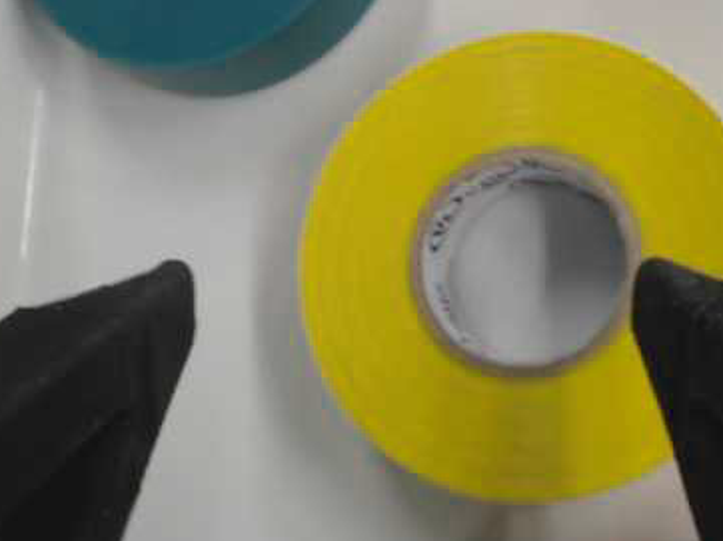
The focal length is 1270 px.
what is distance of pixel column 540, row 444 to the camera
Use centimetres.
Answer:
The depth is 19.2 cm.
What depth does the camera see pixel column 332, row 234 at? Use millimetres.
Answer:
About 206 mm.
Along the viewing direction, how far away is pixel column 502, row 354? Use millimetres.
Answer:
Looks like 208 mm.
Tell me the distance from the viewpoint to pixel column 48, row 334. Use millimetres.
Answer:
129 mm from the camera.
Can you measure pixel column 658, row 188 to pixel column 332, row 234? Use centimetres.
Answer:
My estimate is 5.2 cm.
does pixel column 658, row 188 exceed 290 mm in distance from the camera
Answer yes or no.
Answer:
No.
